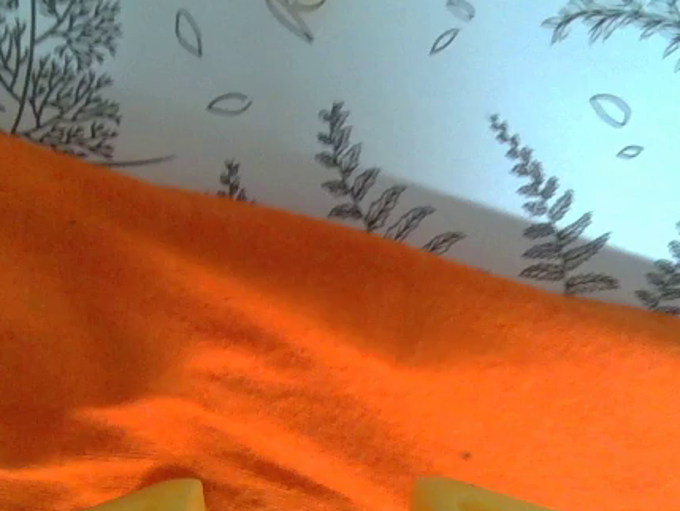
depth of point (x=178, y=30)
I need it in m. 0.095 metres
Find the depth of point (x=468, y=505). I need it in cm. 7.9 centimetres
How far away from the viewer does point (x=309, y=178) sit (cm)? 10.7 centimetres
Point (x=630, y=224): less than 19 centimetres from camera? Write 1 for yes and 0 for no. 1
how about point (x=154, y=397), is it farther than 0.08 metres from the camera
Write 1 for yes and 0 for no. 1
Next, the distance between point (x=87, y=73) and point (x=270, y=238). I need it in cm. 3.9 centimetres
